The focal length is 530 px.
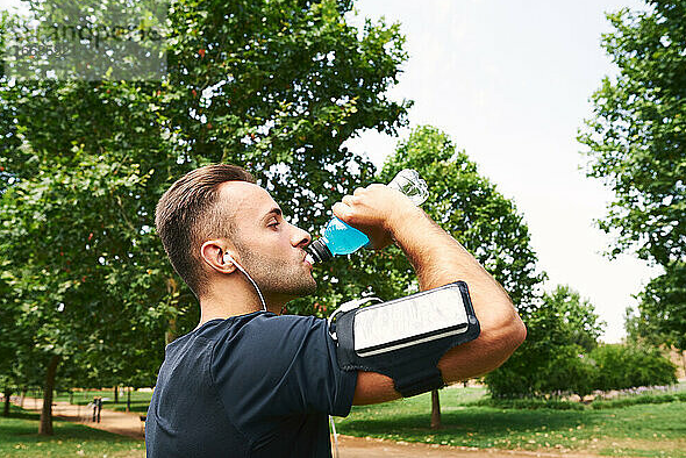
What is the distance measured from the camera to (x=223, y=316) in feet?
6.13

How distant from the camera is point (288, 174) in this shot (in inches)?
526

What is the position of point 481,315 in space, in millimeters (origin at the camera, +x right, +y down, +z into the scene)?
(357, 222, 1358)

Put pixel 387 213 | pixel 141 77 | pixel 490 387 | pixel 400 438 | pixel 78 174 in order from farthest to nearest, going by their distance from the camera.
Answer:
pixel 490 387 → pixel 400 438 → pixel 141 77 → pixel 78 174 → pixel 387 213

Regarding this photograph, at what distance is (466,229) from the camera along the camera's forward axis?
2454cm

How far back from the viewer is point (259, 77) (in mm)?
12480

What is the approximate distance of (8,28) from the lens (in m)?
14.3

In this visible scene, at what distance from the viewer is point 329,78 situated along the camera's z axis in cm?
1325

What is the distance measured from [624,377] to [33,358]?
127ft

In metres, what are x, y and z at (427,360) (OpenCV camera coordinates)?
(0.21, 0.33, 1.33)

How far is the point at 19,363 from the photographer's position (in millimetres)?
19251

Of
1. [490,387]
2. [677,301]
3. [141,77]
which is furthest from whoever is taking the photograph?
[490,387]

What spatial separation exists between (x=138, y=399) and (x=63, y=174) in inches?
2608

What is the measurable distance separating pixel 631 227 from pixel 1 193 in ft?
63.6

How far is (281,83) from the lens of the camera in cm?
1316

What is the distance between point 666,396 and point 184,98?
123 ft

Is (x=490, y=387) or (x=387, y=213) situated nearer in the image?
(x=387, y=213)

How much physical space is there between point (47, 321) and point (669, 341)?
63.8 feet

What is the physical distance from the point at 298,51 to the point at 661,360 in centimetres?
4201

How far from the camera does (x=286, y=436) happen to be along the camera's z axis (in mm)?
1496

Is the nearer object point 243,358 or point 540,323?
point 243,358

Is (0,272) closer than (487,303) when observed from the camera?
No

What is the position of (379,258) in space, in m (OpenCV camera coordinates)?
(0.97, 0.79, 14.03)
